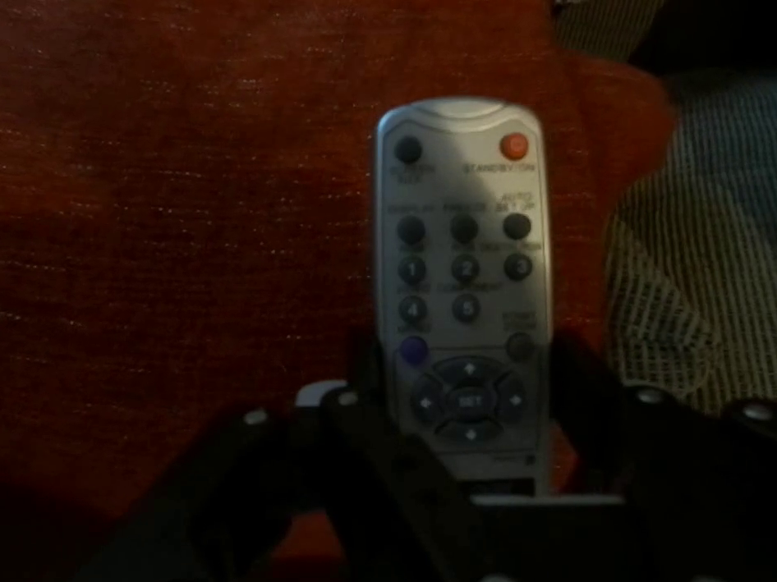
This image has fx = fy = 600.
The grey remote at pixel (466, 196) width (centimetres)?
4.6 centimetres
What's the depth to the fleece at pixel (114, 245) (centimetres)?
28.5 centimetres
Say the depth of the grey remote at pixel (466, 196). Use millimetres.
158 millimetres
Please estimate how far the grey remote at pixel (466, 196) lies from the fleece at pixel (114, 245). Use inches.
7.5 inches
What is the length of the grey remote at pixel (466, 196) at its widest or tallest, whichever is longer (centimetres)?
10.2 centimetres
